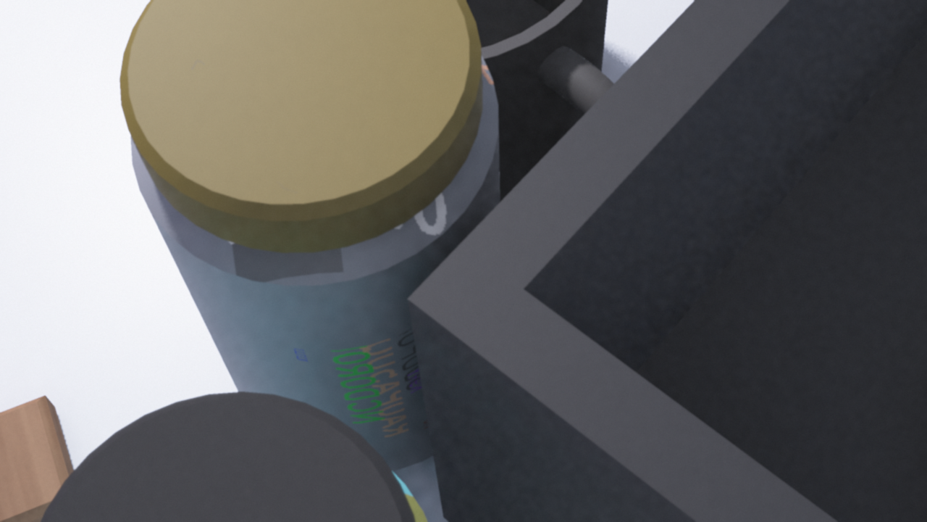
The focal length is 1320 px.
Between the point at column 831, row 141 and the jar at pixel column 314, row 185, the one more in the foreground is the jar at pixel column 314, row 185.
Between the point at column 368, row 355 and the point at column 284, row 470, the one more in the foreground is the point at column 284, row 470.
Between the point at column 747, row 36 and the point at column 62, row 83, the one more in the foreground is the point at column 747, row 36.
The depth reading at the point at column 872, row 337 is 33.4 centimeters.
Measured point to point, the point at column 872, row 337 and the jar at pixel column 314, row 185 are 17.7 centimeters apart.
